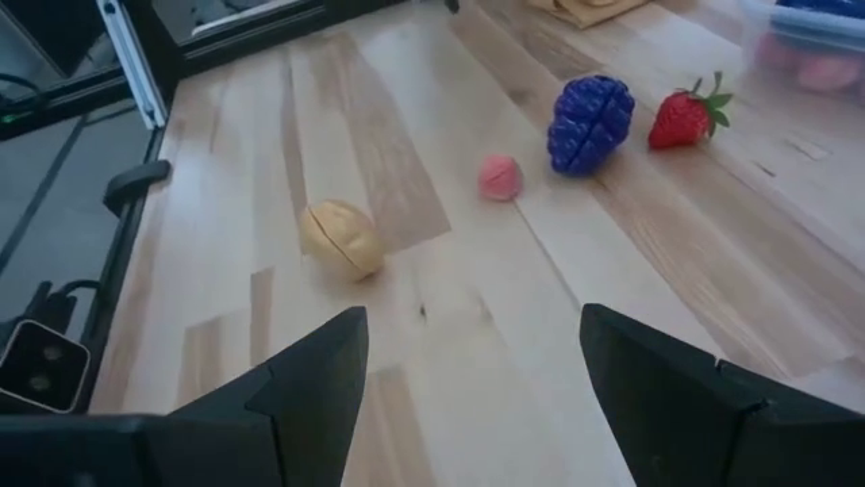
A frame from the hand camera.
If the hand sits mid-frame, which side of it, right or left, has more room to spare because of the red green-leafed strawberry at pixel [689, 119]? left
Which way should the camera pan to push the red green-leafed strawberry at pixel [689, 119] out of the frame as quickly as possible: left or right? left
